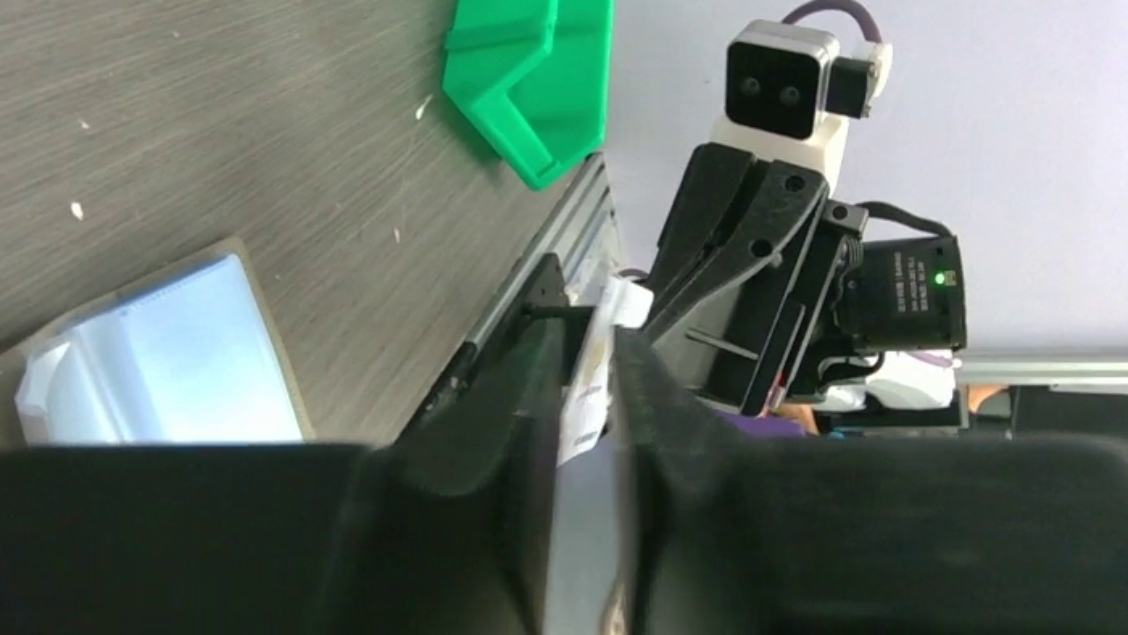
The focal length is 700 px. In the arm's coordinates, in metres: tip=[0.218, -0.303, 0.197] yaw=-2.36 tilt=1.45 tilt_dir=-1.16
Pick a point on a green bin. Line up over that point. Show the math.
Green bin: at (527, 42)
Going straight down, the gripper lands at: (31, 370)
Gap right in the image ~ 0.210 m
Gap up in the image ~ 0.234 m
Image right, in the arm's axes = (cos(yaw), sin(yaw)) = (cos(-2.36), sin(-2.36)) = (-0.710, -0.704)
Image up, in the arm's axes = (-sin(yaw), cos(yaw)) = (0.704, -0.710)
Move = gap right * image right + gap up * image up = 0.210 * (-0.710, -0.704) + 0.234 * (0.704, -0.710) = (0.016, -0.314) m
Target = tip + move = (0.218, -0.303) + (0.016, -0.314) = (0.234, -0.617) m
Distance to move = sqrt(0.016**2 + (-0.314)**2) = 0.314 m
Lined up already (within 0.02 m)? 0.314 >= 0.02, so no
